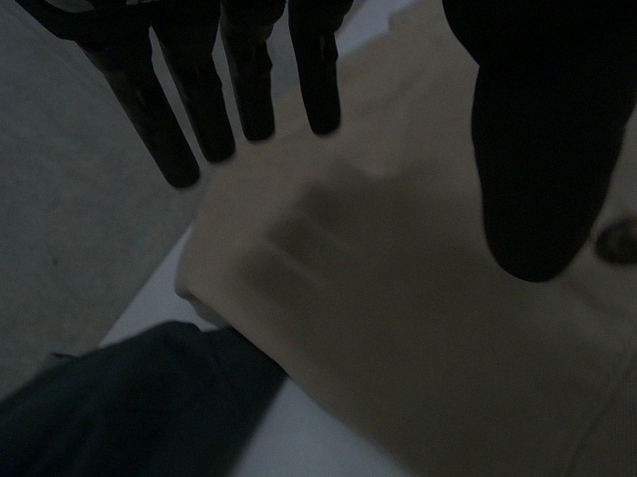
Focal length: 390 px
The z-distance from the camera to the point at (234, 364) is 19 cm.
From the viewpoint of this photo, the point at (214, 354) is 19 cm away.
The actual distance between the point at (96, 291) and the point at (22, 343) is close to 9 cm.
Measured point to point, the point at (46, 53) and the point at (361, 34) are 40 cm apart.
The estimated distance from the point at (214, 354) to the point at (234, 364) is 1 cm.
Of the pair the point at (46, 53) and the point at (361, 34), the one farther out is the point at (361, 34).
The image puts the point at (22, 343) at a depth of 45 cm.
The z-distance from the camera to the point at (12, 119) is 44 cm.
